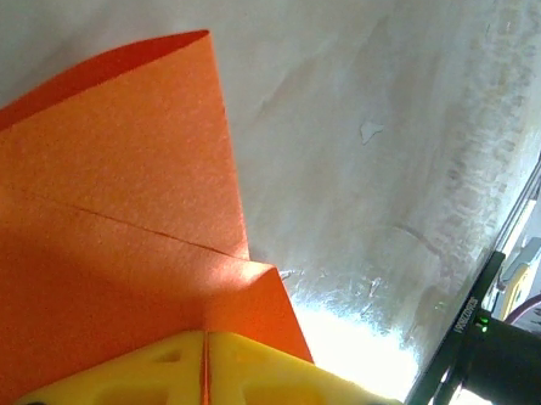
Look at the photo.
Q1. Is the gripper currently to the right of the orange sheet at (67,236), so that it must move left?
a. Yes
b. No
A1. a. Yes

Q2. How much distance separates the camera from the orange sheet at (67,236)?
a. 11 centimeters
b. 6 centimeters
A2. b. 6 centimeters

